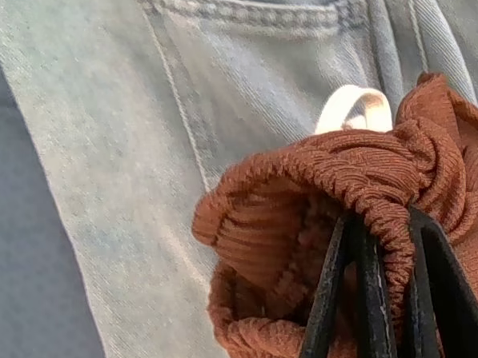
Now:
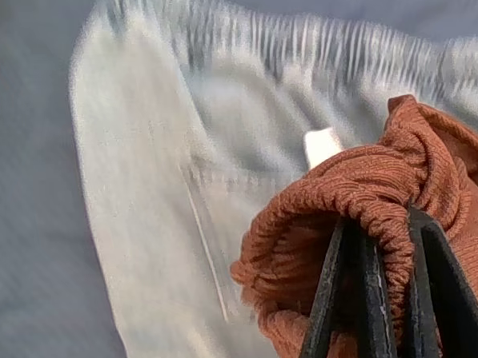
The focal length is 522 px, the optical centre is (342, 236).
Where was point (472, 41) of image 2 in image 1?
out of view
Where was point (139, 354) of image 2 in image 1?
[96, 262]
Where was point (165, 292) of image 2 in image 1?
[125, 178]
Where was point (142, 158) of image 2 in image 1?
out of view
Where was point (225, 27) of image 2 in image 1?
out of view
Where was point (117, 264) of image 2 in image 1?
[55, 136]
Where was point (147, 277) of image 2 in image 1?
[99, 156]
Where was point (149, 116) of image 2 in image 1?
out of view
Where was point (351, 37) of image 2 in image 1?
out of view
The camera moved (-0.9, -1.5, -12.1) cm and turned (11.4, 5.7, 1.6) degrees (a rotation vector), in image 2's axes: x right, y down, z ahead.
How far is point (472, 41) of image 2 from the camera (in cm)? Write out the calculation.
Same point in image 1: out of view, so can't triangulate
Estimated depth ~ 47.0 cm
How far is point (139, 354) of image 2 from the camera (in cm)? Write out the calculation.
Same point in image 1: (96, 262)
Lens distortion: small
Corrected for the turn = (96, 262) rotated by (-11.4, -5.7, -1.6) degrees = (22, 382)
Shift in x = 22 - 139 = -117 px
Pixels from centre = 22 - 342 = -320 px
Depth = (focal length * move right - pixels from centre * move ahead) / shift = (522 * (-0.9) - (-320) * (-12.1)) / (-117) = (-469.8 - 3872) / (-117) = -4341.8 / (-117) = 37.1 cm
